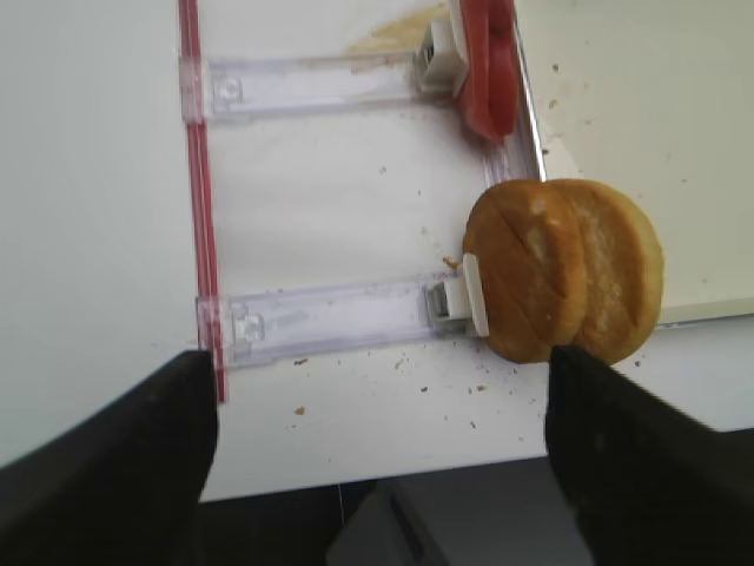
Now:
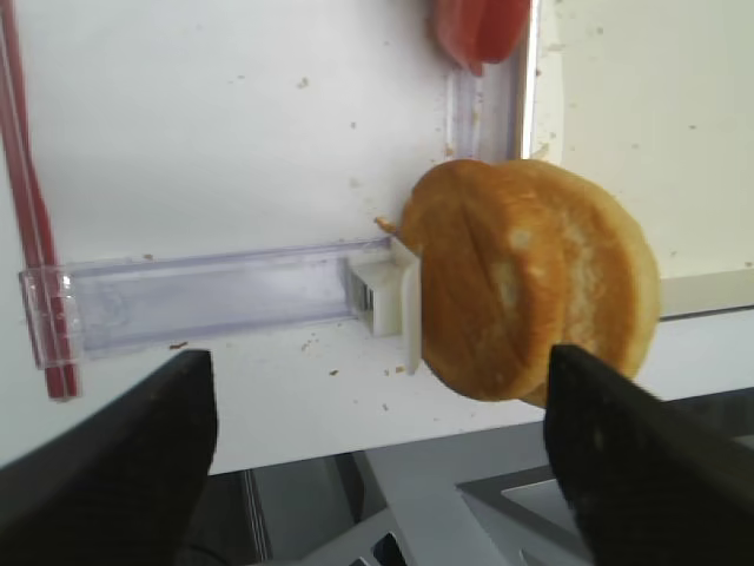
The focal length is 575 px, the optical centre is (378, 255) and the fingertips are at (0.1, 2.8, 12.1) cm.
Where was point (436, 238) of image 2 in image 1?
[486, 241]
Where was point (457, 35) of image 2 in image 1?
[476, 111]
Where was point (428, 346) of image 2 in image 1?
[496, 334]
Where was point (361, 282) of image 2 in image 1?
[435, 291]
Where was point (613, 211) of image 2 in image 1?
[604, 189]
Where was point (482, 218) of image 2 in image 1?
[512, 208]
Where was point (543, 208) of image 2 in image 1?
[553, 190]
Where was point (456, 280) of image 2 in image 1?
[504, 263]
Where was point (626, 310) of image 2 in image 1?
[633, 248]
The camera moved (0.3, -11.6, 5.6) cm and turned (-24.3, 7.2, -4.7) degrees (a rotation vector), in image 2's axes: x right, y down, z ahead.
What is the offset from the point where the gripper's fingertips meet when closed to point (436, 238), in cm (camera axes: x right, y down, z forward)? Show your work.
Match in image 1: (486, 241)
Lens distortion: small
Without the rotation = (486, 241) rotated by (24.3, -7.2, 4.7) degrees = (430, -12)
Disparity in y = -12 - 238 = -250 px
Pixels from centre = -12 - 255 = -267 px
Depth = (focal length * move down - pixels from centre * move ahead) / disparity = (575 * (-11.6) - (-267) * 5.6) / (-250) = (-6670 - (-1495.2)) / (-250) = -5174.8 / (-250) = 20.7 cm
Right of the camera = (x - centre x) * depth / focal length = (436 - 378) * 20.7 / 575 = 2.1 cm
Down from the camera = (y - centre y) * depth / focal length = (238 - 255) * 20.7 / 575 = -0.6 cm
From the fingertips = (right, down, depth) - fingertips = (2.1, -0.6, 20.7) - (0.1, 2.8, 12.1) = (2.0, -3.4, 8.6) cm
Between the fingers? no
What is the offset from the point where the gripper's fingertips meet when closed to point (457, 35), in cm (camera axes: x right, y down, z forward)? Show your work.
Match in image 1: (476, 111)
Lens distortion: small
Without the rotation = (476, 111) rotated by (24.3, -7.2, 4.7) degrees = (441, -186)
Disparity in y = -186 - 35 = -221 px
Pixels from centre = -186 - 255 = -441 px
Depth = (focal length * move down - pixels from centre * move ahead) / disparity = (575 * (-11.6) - (-441) * 5.6) / (-221) = (-6670 - (-2469.6)) / (-221) = -4200.4 / (-221) = 19.0 cm
Right of the camera = (x - centre x) * depth / focal length = (457 - 378) * 19.0 / 575 = 2.6 cm
Down from the camera = (y - centre y) * depth / focal length = (35 - 255) * 19.0 / 575 = -7.3 cm
From the fingertips = (right, down, depth) - fingertips = (2.6, -7.3, 19.0) - (0.1, 2.8, 12.1) = (2.5, -10.1, 6.9) cm
Between the fingers? no
